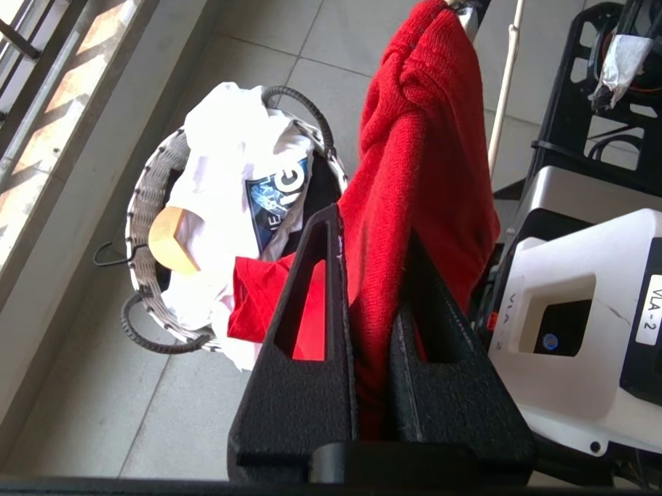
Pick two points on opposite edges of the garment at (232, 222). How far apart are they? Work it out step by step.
True size: about 37.6 cm
Edge pixels: (210, 325), (262, 88)
Size in the image = sqrt((262 - 210)^2 + (325 - 88)^2) = 243 px
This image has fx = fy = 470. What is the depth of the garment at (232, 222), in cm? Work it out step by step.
Depth = focal length * true size / size in the image = 470 * 37.6 / 243 = 72.7 cm
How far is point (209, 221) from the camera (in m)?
0.746
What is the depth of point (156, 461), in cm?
99.6
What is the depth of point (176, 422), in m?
1.010
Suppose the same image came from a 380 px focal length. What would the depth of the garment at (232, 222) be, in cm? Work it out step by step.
Depth = focal length * true size / size in the image = 380 * 37.6 / 243 = 58.8 cm
